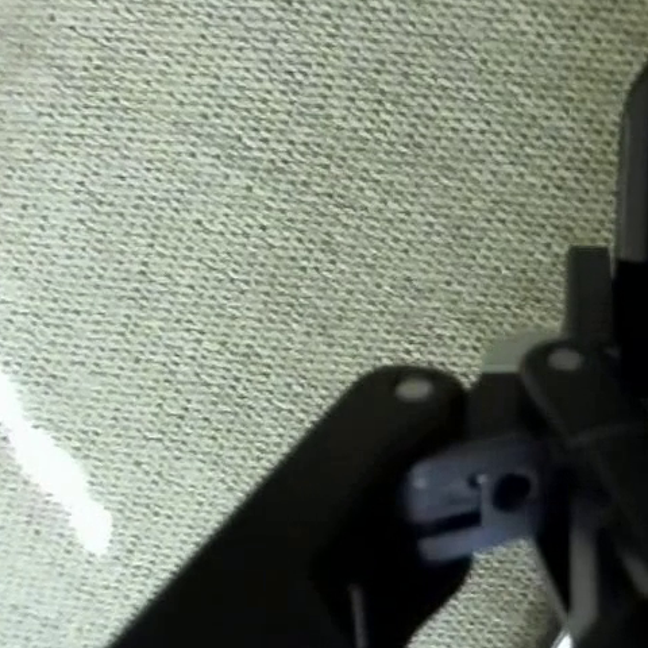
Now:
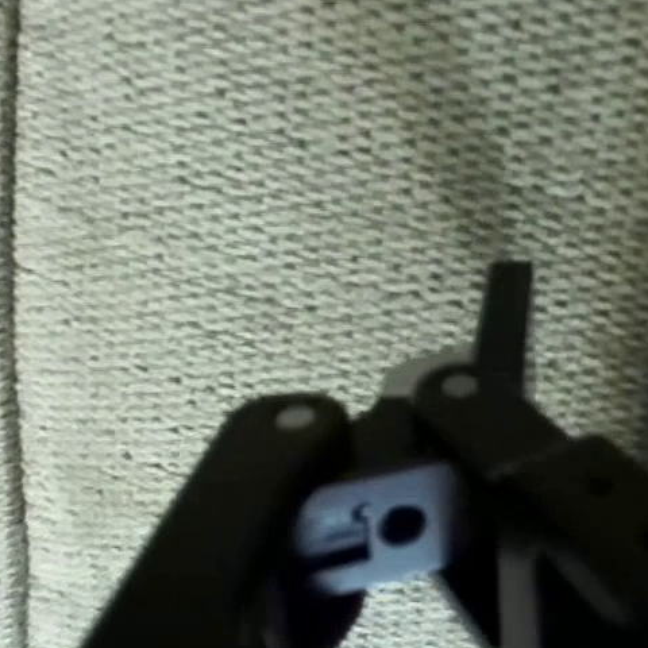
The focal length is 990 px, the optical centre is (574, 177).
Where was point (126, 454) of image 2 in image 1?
[50, 19]
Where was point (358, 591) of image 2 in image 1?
on the gripper
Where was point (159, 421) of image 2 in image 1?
out of view
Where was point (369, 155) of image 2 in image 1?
out of view
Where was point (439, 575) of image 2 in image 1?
on the gripper
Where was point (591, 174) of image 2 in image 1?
out of view
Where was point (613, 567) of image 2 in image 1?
on the gripper
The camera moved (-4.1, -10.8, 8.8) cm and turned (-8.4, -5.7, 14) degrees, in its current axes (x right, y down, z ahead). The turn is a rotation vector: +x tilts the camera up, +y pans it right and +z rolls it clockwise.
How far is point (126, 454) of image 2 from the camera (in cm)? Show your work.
Match in image 1: (50, 19)
Lens distortion: small
Corrected for the turn = (50, 19) rotated by (8.4, 5.7, -14) degrees = (120, -3)
Disparity in y = -3 - 454 = -457 px
Pixels from centre = -3 - 177 = -180 px
Depth = (focal length · move down - pixels from centre · move ahead) / disparity = (990 · (-10.8) - (-180) · 8.8) / (-457) = (-10692 - (-1584)) / (-457) = -9108 / (-457) = 19.9 cm
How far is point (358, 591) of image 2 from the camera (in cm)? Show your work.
Match in image 1: it moves with the camera, so can't triangulate
Depth ≈ 11.7 cm
